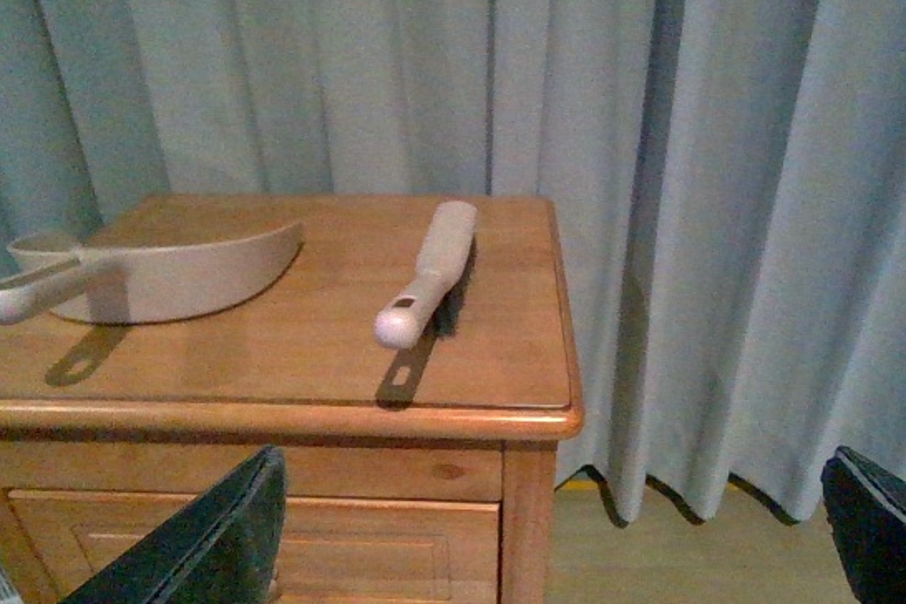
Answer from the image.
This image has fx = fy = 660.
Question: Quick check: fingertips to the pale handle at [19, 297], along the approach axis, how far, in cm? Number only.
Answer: 27

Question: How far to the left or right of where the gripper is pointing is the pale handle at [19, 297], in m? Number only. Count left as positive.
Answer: 0.29

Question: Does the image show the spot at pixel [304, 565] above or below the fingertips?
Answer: below

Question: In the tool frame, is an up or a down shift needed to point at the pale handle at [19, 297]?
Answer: down

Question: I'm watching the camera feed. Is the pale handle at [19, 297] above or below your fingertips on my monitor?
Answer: above

